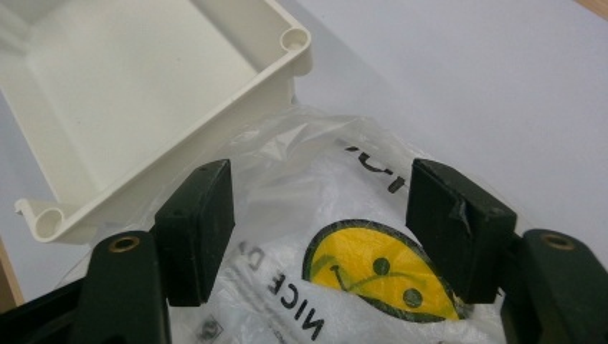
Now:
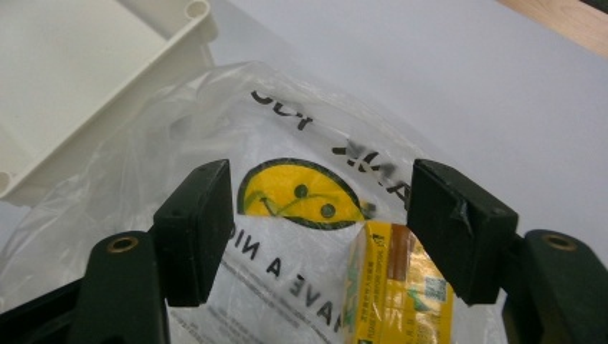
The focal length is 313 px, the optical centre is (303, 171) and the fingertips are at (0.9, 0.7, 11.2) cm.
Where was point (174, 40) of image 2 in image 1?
[265, 75]
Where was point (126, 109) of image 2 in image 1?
[199, 147]
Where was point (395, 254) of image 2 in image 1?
out of view
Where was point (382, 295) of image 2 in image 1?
out of view
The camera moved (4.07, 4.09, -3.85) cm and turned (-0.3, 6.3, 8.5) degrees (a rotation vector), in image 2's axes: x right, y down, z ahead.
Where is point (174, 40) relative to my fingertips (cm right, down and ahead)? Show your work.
In image 1: (265, 75)
Lens distortion: small
With the camera's turn undone = (265, 75) rotated by (0.3, -6.3, -8.5) degrees = (215, 80)
Shift in x = 215 − 174 = 41 px
Pixels from centre = 215 − 303 = -88 px
Depth = (focal length × move right − pixels from centre × move ahead) ÷ shift = (313 × 4.07 − (-88) × (-3.85)) ÷ 41 = (1273.91 − 338.8) ÷ 41 = 935.11 ÷ 41 = 22.8 cm
Right of the camera ≈ -9.5 cm
Down from the camera ≈ -9.6 cm
From the fingertips = (right, down, depth) − fingertips = (-9.5, -9.6, 22.8) − (0.9, 0.7, 11.2) = (-10.4, -10.3, 11.6) cm
Is that point where the fingertips would close? no
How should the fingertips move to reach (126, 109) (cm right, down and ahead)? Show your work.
In image 1: (199, 147)
Lens distortion: small
With the camera's turn undone = (199, 147) rotated by (0.3, -6.3, -8.5) degrees = (157, 163)
Shift in y = 163 − 109 = 54 px
Pixels from centre = 163 − 171 = -8 px
Depth = (focal length × move down − pixels from centre × move ahead) ÷ shift = (313 × 4.09 − (-8) × (-3.85)) ÷ 54 = (1280.17 − 30.8) ÷ 54 = 1249.37 ÷ 54 = 23.1 cm
Right of the camera = (x − centre x) × depth ÷ focal length = (126 − 303) × 23.1 ÷ 313 = -13.1 cm
Down from the camera = (y − centre y) × depth ÷ focal length = (109 − 171) × 23.1 ÷ 313 = -4.6 cm
From the fingertips = (right, down, depth) − fingertips = (-13.1, -4.6, 23.1) − (0.9, 0.7, 11.2) = (-14.0, -5.3, 11.9) cm
Is that point where the fingertips would close? no
